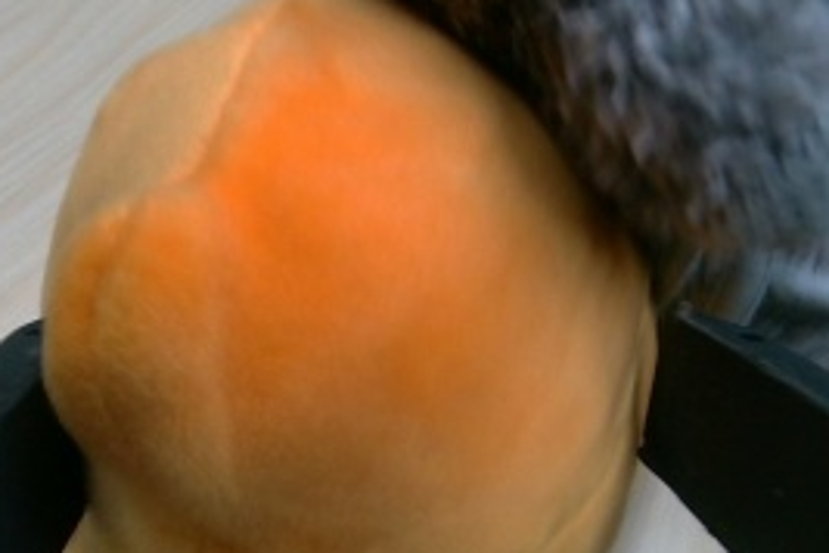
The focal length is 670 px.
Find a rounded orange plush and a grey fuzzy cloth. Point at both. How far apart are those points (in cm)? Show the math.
Rounded orange plush: pixel (349, 315), depth ≈ 6.3 cm
Grey fuzzy cloth: pixel (700, 73), depth ≈ 8.1 cm
Offset across the image ≈ 5.2 cm
Depth offset = 8.1 − 6.3 = 1.8 cm
Total distance = √(offset across the image² + depth offset²) = √(5.2² + 1.8²) = 5.5 cm
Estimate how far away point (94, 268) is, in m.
0.064
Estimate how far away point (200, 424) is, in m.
0.064
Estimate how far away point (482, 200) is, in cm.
6.9
